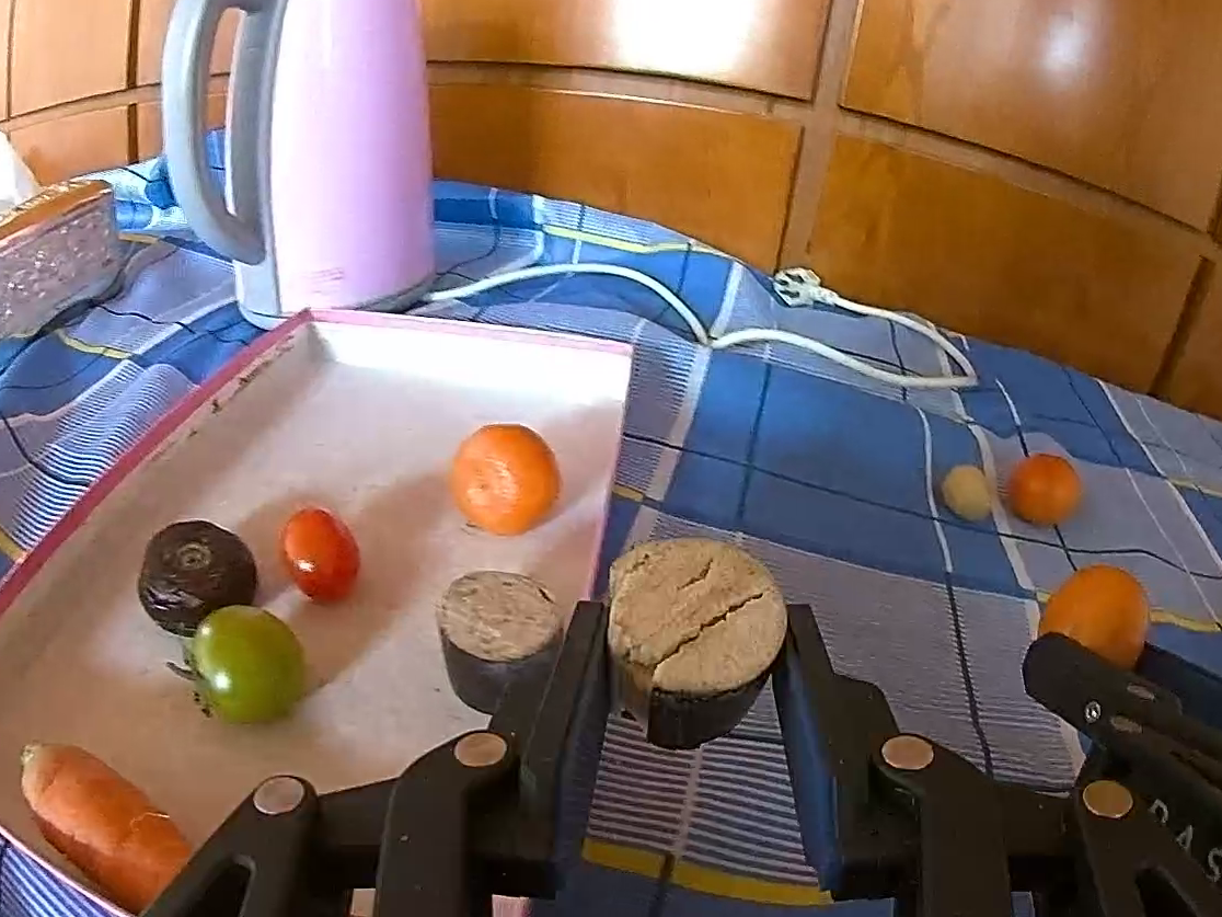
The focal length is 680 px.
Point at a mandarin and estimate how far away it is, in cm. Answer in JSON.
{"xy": [507, 479], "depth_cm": 22.6}
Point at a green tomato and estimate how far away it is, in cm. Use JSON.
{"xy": [248, 665], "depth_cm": 14.1}
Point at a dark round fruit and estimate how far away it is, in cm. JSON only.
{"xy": [195, 575], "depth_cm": 16.4}
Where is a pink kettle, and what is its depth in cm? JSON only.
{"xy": [324, 119], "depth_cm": 30.6}
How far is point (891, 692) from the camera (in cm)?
21.2
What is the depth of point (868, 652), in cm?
22.8
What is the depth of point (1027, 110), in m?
0.45
